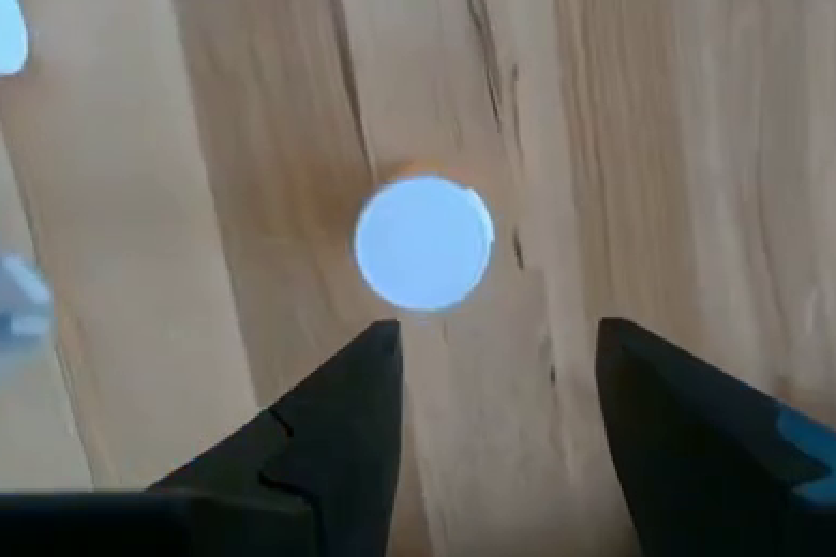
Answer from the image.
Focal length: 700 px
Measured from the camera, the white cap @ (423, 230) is 13.2cm away.
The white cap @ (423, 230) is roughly 2.6cm across.
